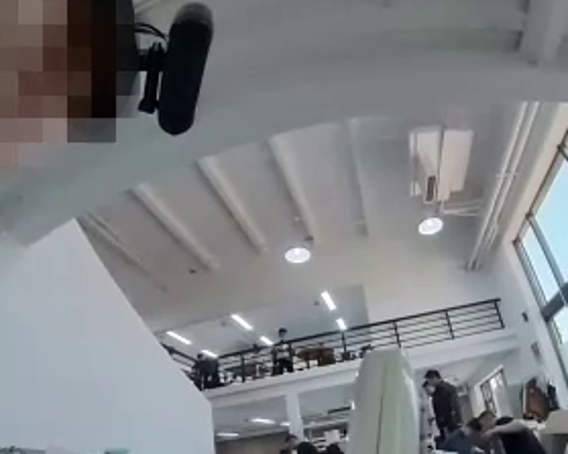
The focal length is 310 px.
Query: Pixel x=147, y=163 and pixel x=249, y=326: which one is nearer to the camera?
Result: pixel x=147, y=163
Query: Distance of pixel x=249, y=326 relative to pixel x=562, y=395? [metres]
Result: 7.74
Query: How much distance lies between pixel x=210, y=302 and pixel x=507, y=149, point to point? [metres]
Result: 7.56
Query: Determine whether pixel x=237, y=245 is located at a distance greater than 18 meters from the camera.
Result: No
